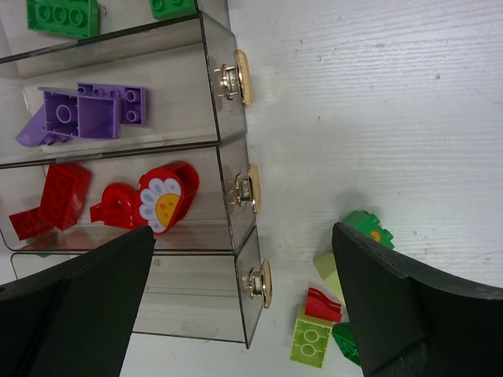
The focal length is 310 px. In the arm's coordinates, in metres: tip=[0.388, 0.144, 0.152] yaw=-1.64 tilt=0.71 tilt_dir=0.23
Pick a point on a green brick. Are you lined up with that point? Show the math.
Green brick: at (74, 19)
Going straight down, the gripper lands at: (282, 183)
Offset right in the image ~ -0.179 m
Offset up in the image ~ 0.142 m
Image right, in the arm's axes = (cos(yaw), sin(yaw)) = (cos(-1.64), sin(-1.64)) = (-0.069, -0.998)
Image up, in the arm's axes = (-sin(yaw), cos(yaw)) = (0.998, -0.069)
Move = offset right * image right + offset up * image up = -0.179 * (-0.069, -0.998) + 0.142 * (0.998, -0.069) = (0.154, 0.169) m
Target = tip + move = (0.388, 0.144) + (0.154, 0.169) = (0.542, 0.313) m
Distance to move = sqrt(0.154**2 + 0.169**2) = 0.229 m
Lined up (within 0.02 m)? 0.229 >= 0.02, so no
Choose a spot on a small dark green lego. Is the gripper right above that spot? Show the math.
Small dark green lego: at (364, 221)
Going straight down, the gripper lands at: (282, 183)
Offset right in the image ~ 0.066 m
Offset up in the image ~ -0.023 m
Image right, in the arm's axes = (cos(yaw), sin(yaw)) = (cos(-1.64), sin(-1.64)) = (-0.069, -0.998)
Image up, in the arm's axes = (-sin(yaw), cos(yaw)) = (0.998, -0.069)
Move = offset right * image right + offset up * image up = 0.066 * (-0.069, -0.998) + (-0.023) * (0.998, -0.069) = (-0.028, -0.064) m
Target = tip + move = (0.388, 0.144) + (-0.028, -0.064) = (0.360, 0.080) m
Distance to move = sqrt((-0.028)**2 + (-0.064)**2) = 0.070 m
Lined up (within 0.02 m)? 0.070 >= 0.02, so no
